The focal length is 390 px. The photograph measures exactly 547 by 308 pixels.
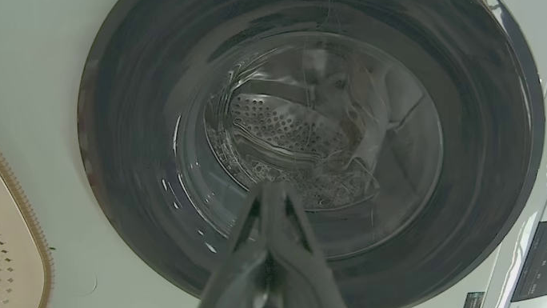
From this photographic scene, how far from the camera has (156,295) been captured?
565mm

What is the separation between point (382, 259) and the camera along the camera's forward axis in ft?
1.623

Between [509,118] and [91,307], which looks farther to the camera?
[91,307]

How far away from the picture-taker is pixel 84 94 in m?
0.388

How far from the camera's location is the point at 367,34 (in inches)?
14.32

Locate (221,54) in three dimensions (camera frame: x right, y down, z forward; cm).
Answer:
(-5.2, -10.0, 40.0)

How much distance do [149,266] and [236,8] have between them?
14.41 inches

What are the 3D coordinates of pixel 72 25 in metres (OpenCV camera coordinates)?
(-0.199, -0.128, 0.386)

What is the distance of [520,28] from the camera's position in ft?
1.098

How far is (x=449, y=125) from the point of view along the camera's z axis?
393mm

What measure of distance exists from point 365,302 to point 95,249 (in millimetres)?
378

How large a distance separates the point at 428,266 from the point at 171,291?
1.169 ft

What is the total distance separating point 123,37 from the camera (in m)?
0.365

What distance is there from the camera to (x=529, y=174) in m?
0.376

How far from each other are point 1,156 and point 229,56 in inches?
11.02

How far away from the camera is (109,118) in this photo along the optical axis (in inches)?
15.76

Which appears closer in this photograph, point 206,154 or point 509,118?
point 509,118

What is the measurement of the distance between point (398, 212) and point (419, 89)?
0.160 m

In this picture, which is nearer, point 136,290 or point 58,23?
point 58,23

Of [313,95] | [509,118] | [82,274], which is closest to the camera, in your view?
[509,118]

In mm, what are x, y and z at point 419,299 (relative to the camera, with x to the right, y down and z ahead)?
(189, 188, 491)

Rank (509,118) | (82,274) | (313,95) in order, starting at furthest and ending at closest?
(82,274) → (313,95) → (509,118)

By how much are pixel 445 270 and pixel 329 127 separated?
225 millimetres
